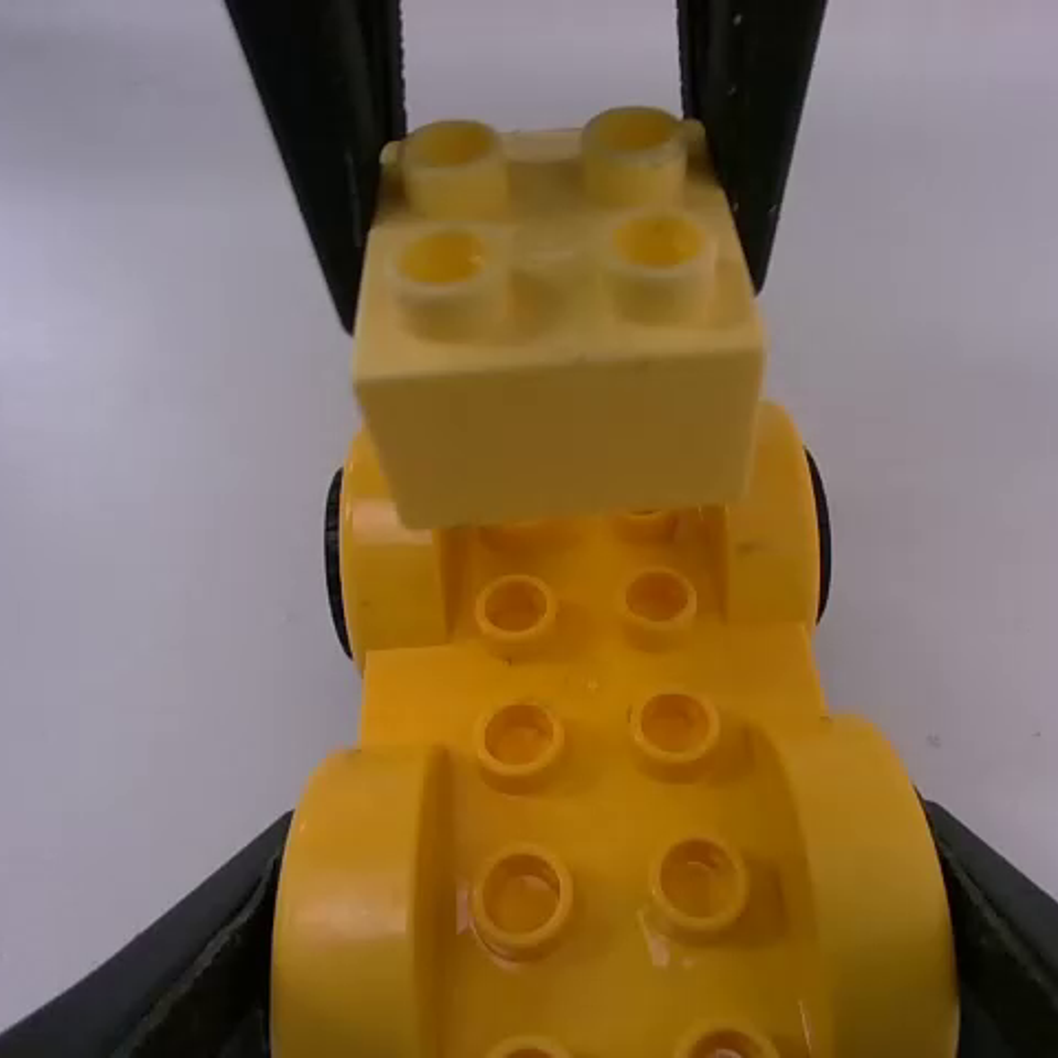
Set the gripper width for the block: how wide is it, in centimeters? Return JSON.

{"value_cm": 3.2}

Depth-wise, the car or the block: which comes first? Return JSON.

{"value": "block"}

